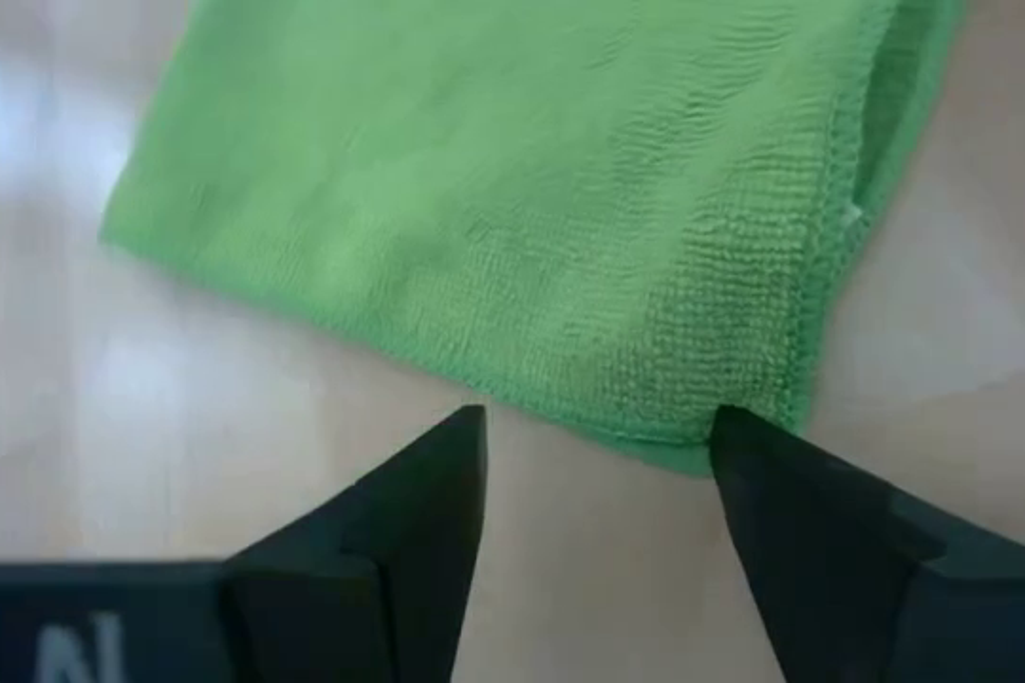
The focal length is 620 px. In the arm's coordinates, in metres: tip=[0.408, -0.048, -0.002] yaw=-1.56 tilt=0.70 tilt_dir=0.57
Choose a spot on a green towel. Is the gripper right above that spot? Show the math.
Green towel: at (549, 190)
Spot straight below the gripper: (620, 449)
Gap right in the picture ≈ -0.013 m
Gap up in the picture ≈ 0.053 m
Picture right, in the arm's axes = (cos(yaw), sin(yaw)) = (cos(-1.56), sin(-1.56)) = (0.011, -1.000)
Picture up, in the arm's axes = (-sin(yaw), cos(yaw)) = (1.000, 0.011)
Move = gap right · picture right + gap up · picture up = -0.013 · (0.011, -1.000) + 0.053 · (1.000, 0.011) = (0.053, 0.014) m
Goal = tip + move = (0.408, -0.048) + (0.053, 0.014) = (0.461, -0.034) m
Distance to move = √(0.053² + 0.014²) = 0.055 m
Lined up (within 0.02 m)? 0.055 ≥ 0.02, so no
